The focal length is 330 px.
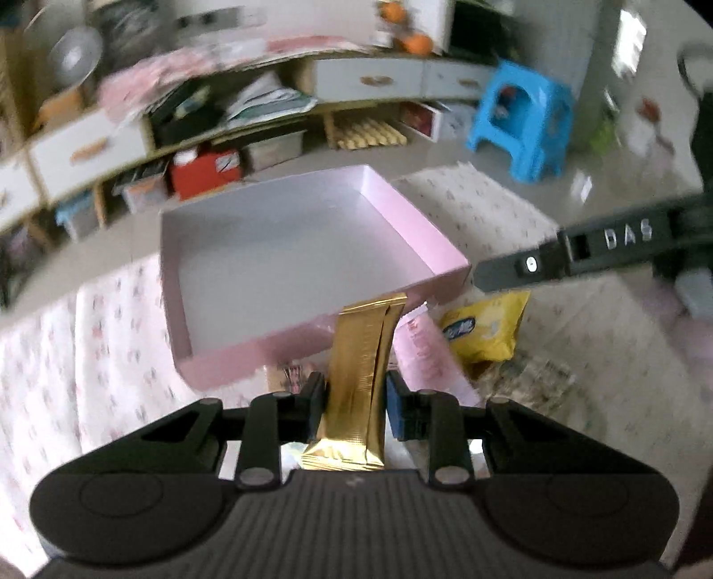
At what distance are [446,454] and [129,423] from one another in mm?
239

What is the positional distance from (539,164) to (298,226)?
1.191 m

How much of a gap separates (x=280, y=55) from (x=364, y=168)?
2.355 feet

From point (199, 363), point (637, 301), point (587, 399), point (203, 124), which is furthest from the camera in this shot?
point (203, 124)

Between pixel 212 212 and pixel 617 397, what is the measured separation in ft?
1.485

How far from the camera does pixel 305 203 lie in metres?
0.373

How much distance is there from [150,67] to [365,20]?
85.0 centimetres

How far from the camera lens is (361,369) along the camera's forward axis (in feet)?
0.445

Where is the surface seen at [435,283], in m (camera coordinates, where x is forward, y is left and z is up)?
(0.263, -0.066, 0.016)

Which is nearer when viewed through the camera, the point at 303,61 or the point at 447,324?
the point at 447,324

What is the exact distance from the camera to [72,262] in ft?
2.450

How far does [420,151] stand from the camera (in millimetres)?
1206

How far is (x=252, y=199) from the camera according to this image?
34.0 centimetres

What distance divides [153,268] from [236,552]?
1.095ft

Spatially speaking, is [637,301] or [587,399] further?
[637,301]

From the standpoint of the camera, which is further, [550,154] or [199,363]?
[550,154]

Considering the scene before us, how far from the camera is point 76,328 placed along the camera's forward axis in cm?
24.5

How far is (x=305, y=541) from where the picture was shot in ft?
0.137

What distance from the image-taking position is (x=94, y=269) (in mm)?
733

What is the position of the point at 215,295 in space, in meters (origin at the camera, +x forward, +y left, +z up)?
(0.282, 0.125, 0.007)

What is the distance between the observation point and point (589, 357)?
0.857ft

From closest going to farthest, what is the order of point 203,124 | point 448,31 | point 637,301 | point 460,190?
point 637,301 → point 460,190 → point 203,124 → point 448,31

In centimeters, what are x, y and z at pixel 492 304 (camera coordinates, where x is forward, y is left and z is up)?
(23.4, -10.4, -0.1)
